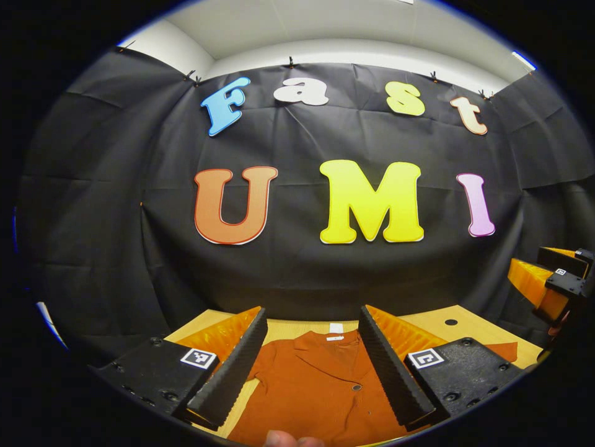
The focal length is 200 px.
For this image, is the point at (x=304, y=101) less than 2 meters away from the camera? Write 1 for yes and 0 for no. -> 1
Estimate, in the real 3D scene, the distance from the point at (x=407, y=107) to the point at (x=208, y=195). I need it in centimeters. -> 88 centimeters
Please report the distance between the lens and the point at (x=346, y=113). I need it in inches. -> 24 inches
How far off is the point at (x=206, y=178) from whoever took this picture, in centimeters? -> 65 centimeters
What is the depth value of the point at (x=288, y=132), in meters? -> 0.64 meters
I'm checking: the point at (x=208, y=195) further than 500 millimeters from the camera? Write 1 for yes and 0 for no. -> 1
